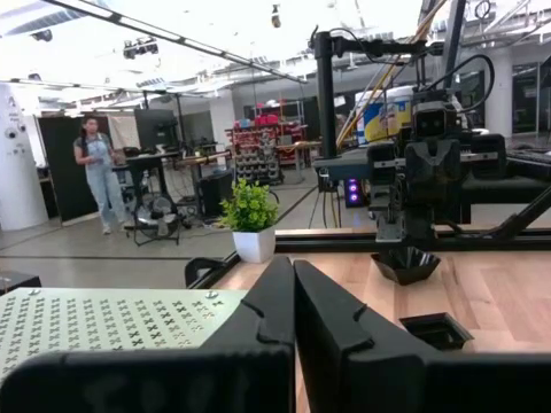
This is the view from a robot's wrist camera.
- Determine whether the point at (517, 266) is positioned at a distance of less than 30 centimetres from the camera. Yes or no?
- No
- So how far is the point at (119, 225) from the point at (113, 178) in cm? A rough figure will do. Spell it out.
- Fifty-nine centimetres
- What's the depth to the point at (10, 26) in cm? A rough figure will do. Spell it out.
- Three hundred seventy-six centimetres
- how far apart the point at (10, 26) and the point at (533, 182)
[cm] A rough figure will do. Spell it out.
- Four hundred seventy-eight centimetres
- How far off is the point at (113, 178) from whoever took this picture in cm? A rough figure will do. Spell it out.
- Four hundred thirteen centimetres
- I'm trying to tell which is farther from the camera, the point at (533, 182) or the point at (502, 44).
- The point at (502, 44)
